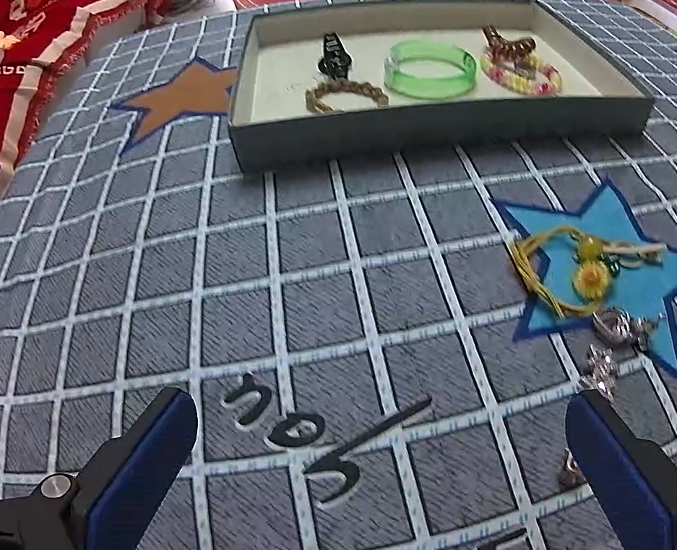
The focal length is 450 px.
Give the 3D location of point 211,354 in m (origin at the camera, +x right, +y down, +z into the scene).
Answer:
(-0.057, 0.035, 0.191)

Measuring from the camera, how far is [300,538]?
14.0cm

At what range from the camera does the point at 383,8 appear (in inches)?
14.66

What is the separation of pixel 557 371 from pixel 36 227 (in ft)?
1.080

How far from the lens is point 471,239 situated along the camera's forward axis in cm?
21.7

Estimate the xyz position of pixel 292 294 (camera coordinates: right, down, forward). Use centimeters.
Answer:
(-2.1, 0.9, 20.7)

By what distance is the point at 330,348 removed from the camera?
0.187 meters

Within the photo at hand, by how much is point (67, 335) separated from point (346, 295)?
0.150 metres

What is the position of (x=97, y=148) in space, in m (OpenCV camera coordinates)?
(-0.198, -0.100, 0.315)

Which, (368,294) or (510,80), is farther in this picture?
(510,80)

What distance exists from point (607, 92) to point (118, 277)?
14.79 inches

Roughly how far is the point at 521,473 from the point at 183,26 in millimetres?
572

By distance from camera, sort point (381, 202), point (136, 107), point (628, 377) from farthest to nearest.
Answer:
point (136, 107), point (381, 202), point (628, 377)

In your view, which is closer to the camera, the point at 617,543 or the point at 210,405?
the point at 617,543

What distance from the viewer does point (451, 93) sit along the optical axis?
0.966 feet

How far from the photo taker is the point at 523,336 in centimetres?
18.1

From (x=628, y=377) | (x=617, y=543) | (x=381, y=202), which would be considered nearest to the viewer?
(x=617, y=543)

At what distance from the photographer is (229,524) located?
0.474 ft

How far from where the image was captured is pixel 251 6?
853 millimetres

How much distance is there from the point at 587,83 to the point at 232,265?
322 mm

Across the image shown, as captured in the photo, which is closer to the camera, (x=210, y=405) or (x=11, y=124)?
(x=210, y=405)

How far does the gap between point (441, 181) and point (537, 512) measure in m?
0.180

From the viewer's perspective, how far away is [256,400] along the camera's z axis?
17.6 cm
